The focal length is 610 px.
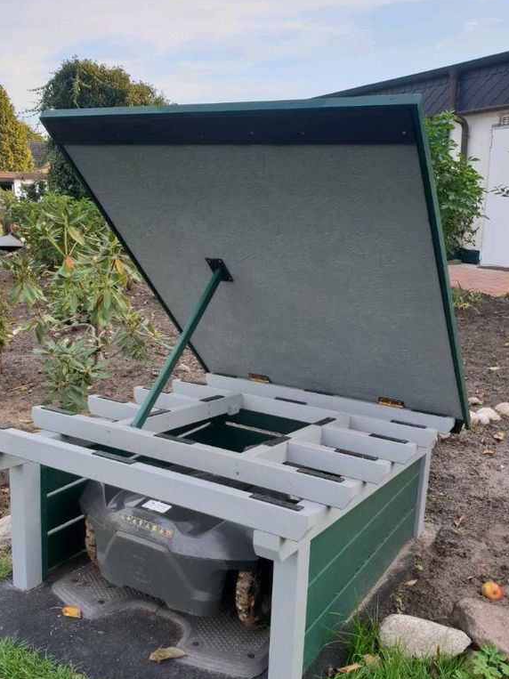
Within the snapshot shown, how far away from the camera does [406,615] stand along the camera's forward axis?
7.13 feet

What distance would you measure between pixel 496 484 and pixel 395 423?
4.23 feet

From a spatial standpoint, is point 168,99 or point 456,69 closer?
point 456,69

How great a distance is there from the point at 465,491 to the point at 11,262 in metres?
3.62

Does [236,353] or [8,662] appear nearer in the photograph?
[8,662]

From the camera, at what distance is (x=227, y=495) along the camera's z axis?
162 centimetres

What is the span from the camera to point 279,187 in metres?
1.85

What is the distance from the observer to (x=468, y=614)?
82.4 inches

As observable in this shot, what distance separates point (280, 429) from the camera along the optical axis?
2.76 m

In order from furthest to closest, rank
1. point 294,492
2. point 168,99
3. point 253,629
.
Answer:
point 168,99 → point 253,629 → point 294,492

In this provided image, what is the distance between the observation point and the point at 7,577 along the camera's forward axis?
2363 mm

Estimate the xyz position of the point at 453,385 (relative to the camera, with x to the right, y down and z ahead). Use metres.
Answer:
(0.72, 0.17, 2.20)

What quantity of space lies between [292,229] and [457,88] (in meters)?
10.7

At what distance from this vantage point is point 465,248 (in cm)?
1121

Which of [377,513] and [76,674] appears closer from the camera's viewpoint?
[76,674]

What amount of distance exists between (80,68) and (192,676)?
15.3 metres

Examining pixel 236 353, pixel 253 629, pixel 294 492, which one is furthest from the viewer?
pixel 236 353

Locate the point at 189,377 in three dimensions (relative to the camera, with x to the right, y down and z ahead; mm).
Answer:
(-530, 315, 4998)

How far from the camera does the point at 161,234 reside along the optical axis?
2.39 metres

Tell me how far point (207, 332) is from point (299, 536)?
1.40 m

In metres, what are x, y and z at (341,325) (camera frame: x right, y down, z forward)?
(0.32, -0.05, 2.28)

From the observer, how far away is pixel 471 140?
1118 cm

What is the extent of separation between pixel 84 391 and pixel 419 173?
2877 millimetres
